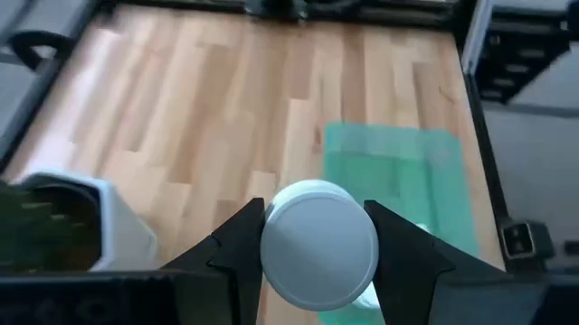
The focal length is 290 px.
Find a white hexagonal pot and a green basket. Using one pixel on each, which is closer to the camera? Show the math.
White hexagonal pot: pixel (128, 236), depth ≈ 30.5 cm
Green basket: pixel (396, 165), depth ≈ 45.9 cm
Comparison: 30.5 < 45.9
Closer to the camera: white hexagonal pot
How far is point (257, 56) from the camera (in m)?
0.55
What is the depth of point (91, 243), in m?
0.28
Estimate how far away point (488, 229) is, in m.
0.42
